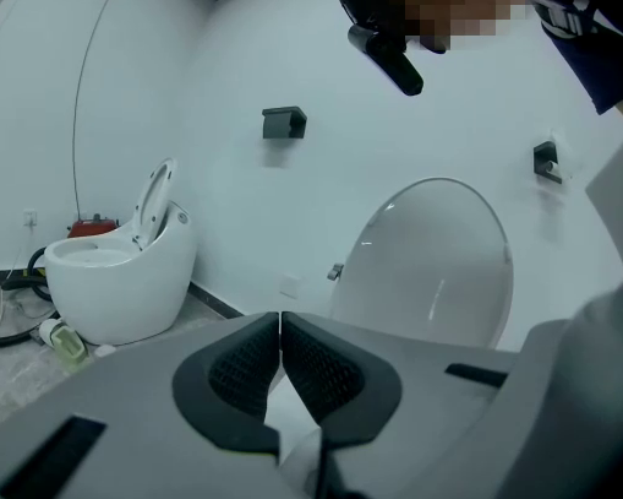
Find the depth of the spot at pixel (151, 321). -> 62.9 cm.
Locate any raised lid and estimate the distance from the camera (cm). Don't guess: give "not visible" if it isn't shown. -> (429, 261), 40.6 cm
